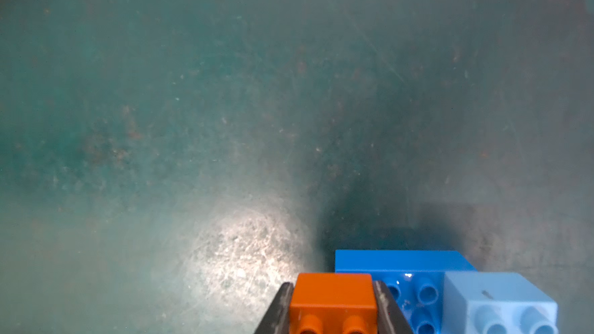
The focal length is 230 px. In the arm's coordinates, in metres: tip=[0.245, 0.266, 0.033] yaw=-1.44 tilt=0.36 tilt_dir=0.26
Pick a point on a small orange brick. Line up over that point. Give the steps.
Small orange brick: pixel (333, 305)
Spot straight below the gripper: (325, 298)
Error right in the image ≈ 0.004 m
Error up in the image ≈ 0.012 m, after correcting for the viewing angle (in raw pixels, the point is below the landing spot)
Image right, in the arm's axes = (cos(yaw), sin(yaw)) = (cos(-1.44), sin(-1.44)) = (0.130, -0.991)
Image up, in the arm's axes = (-sin(yaw), cos(yaw)) = (0.991, 0.130)
Move = error right × image right + error up × image up = 0.004 × (0.130, -0.991) + 0.012 × (0.991, 0.130) = (0.012, -0.002) m
Target = tip + move = (0.245, 0.266) + (0.012, -0.002) = (0.257, 0.264) m
Distance to move = √(0.012² + (-0.002)²) = 0.012 m
Lined up to begin with (within 0.02 m)? 0.012 < 0.02, so yes
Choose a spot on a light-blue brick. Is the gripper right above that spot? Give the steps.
Light-blue brick: pixel (498, 305)
Spot straight below the gripper: (325, 298)
Error right in the image ≈ 0.061 m
Error up in the image ≈ 0.007 m, after correcting for the viewing angle (in raw pixels, the point is below the landing spot)
Image right, in the arm's axes = (cos(yaw), sin(yaw)) = (cos(-1.44), sin(-1.44)) = (0.130, -0.991)
Image up, in the arm's axes = (-sin(yaw), cos(yaw)) = (0.991, 0.130)
Move = error right × image right + error up × image up = 0.061 × (0.130, -0.991) + 0.007 × (0.991, 0.130) = (0.015, -0.060) m
Target = tip + move = (0.245, 0.266) + (0.015, -0.060) = (0.260, 0.206) m
Distance to move = √(0.015² + (-0.060)²) = 0.062 m
Lined up (within 0.02 m)? 0.062 ≥ 0.02, so no
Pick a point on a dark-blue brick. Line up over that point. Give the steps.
Dark-blue brick: pixel (401, 263)
Spot straight below the gripper: (325, 298)
Error right in the image ≈ 0.035 m
Error up in the image ≈ 0.010 m
Image right, in the arm's axes = (cos(yaw), sin(yaw)) = (cos(-1.44), sin(-1.44)) = (0.130, -0.991)
Image up, in the arm's axes = (-sin(yaw), cos(yaw)) = (0.991, 0.130)
Move = error right × image right + error up × image up = 0.035 × (0.130, -0.991) + 0.010 × (0.991, 0.130) = (0.014, -0.033) m
Target = tip + move = (0.245, 0.266) + (0.014, -0.033) = (0.259, 0.233) m
Distance to move = √(0.014² + (-0.033)²) = 0.036 m
Lined up to begin with (within 0.02 m)? 0.036 ≥ 0.02, so no
